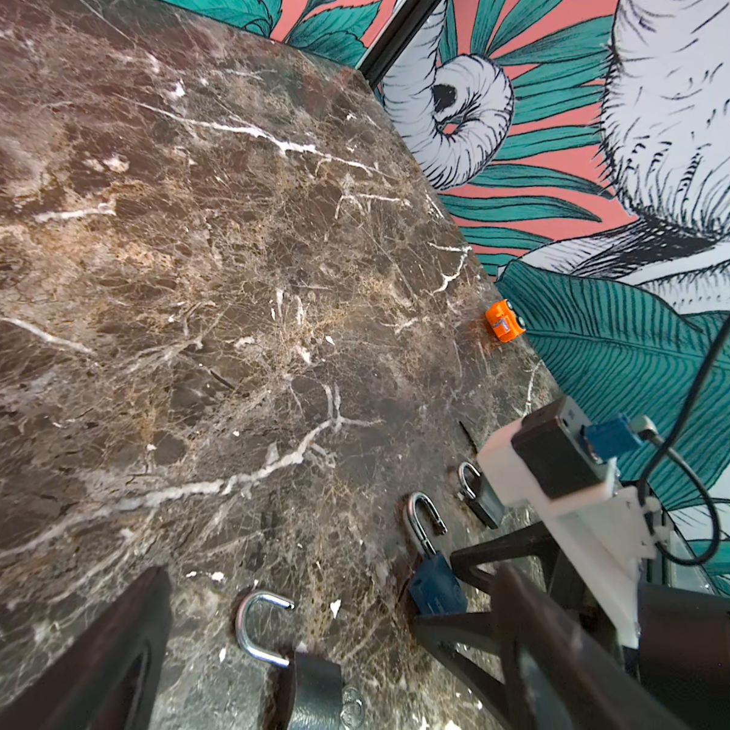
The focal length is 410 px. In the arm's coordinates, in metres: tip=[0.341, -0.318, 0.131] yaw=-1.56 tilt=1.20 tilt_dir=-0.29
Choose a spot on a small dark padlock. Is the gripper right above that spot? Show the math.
Small dark padlock: at (316, 703)
Going straight down, the gripper lands at: (154, 628)
Error right in the picture ≈ 0.074 m
Error up in the picture ≈ -0.026 m
Picture right, in the arm's axes = (cos(yaw), sin(yaw)) = (cos(-1.56), sin(-1.56)) = (0.011, -1.000)
Picture up, in the arm's axes = (-sin(yaw), cos(yaw)) = (1.000, 0.011)
Move = error right * picture right + error up * picture up = 0.074 * (0.011, -1.000) + (-0.026) * (1.000, 0.011) = (-0.025, -0.074) m
Goal = tip + move = (0.341, -0.318) + (-0.025, -0.074) = (0.316, -0.392) m
Distance to move = sqrt((-0.025)^2 + (-0.074)^2) = 0.078 m
Lined up (within 0.02 m)? 0.078 >= 0.02, so no
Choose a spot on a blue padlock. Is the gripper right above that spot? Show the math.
Blue padlock: at (438, 594)
Going straight down, the gripper lands at: (154, 628)
Error right in the picture ≈ 0.163 m
Error up in the picture ≈ 0.020 m
Picture right, in the arm's axes = (cos(yaw), sin(yaw)) = (cos(-1.56), sin(-1.56)) = (0.011, -1.000)
Picture up, in the arm's axes = (-sin(yaw), cos(yaw)) = (1.000, 0.011)
Move = error right * picture right + error up * picture up = 0.163 * (0.011, -1.000) + 0.020 * (1.000, 0.011) = (0.022, -0.163) m
Goal = tip + move = (0.341, -0.318) + (0.022, -0.163) = (0.363, -0.481) m
Distance to move = sqrt(0.022^2 + (-0.163)^2) = 0.164 m
Lined up (within 0.02 m)? 0.164 >= 0.02, so no
